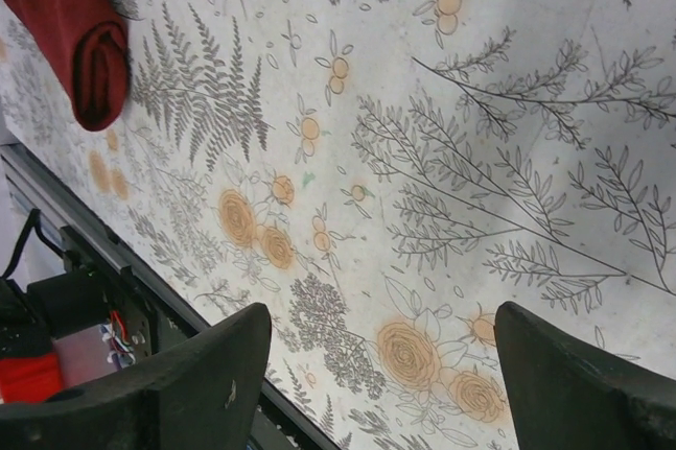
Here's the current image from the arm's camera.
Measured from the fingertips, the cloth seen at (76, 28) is 0.312 m away.
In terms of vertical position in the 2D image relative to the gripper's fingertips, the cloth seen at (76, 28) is further up.
